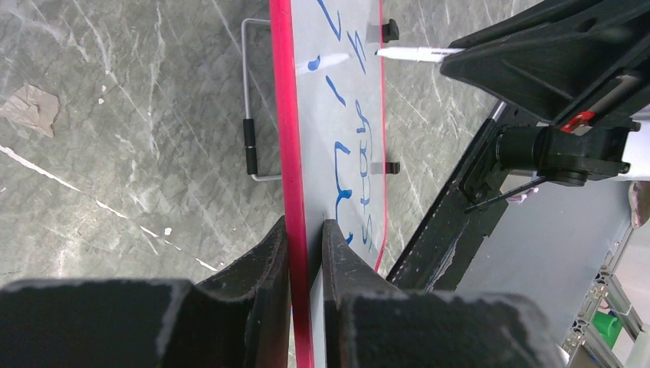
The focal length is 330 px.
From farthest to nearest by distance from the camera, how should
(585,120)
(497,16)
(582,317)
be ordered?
(582,317) → (497,16) → (585,120)

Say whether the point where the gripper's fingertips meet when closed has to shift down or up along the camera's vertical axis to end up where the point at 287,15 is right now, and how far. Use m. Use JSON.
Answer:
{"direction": "up", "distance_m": 0.072}

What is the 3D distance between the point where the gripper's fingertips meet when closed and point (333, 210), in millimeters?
14

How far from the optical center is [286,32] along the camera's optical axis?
106 millimetres

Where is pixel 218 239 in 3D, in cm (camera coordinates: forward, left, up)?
(32.3, 10.4, -5.2)

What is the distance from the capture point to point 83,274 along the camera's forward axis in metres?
0.274

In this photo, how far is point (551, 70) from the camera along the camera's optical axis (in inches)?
7.74

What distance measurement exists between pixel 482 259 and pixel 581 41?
40.6 cm

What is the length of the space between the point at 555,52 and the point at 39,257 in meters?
0.388

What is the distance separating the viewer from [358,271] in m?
0.087

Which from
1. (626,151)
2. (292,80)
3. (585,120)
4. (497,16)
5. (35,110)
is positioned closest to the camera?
(292,80)

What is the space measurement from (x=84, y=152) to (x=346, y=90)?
0.221 metres

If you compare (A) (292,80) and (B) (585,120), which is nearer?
(A) (292,80)

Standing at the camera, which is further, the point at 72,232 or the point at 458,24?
the point at 458,24

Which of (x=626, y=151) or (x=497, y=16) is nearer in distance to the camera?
(x=626, y=151)

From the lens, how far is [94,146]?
0.266 m

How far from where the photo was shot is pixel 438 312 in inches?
1.30

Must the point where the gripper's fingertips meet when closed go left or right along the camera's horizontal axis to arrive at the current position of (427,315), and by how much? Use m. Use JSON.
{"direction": "right", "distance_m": 0.016}

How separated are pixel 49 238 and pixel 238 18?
24.6 cm

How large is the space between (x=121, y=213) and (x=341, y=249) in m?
0.252

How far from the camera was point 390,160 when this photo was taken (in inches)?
16.14

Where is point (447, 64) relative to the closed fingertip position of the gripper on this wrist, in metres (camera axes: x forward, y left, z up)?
(0.072, -0.089, 0.099)

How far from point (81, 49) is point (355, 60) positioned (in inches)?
8.44

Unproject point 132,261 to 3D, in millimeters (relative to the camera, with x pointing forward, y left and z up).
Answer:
(290, 169, -66)

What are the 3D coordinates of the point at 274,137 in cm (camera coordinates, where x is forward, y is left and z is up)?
(33.6, 5.1, 4.9)

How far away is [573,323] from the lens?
2.262ft

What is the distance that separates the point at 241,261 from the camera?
95mm
